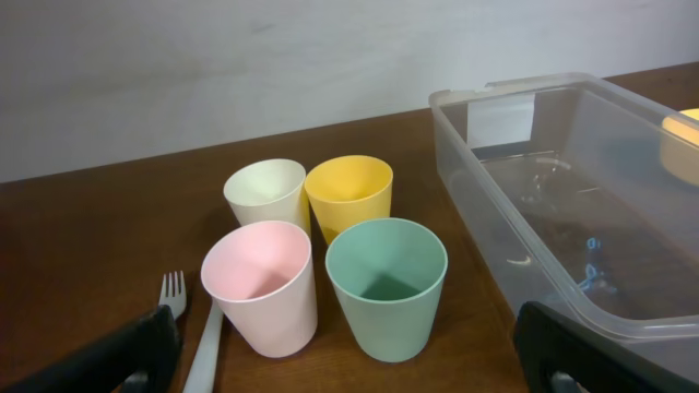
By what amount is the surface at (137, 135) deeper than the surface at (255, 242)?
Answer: about 0.304 m
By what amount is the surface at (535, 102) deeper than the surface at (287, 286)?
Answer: about 0.200 m
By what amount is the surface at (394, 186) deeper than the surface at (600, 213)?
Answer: about 0.085 m
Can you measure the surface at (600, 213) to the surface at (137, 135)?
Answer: about 0.654 m
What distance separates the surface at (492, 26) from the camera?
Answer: about 0.569 m
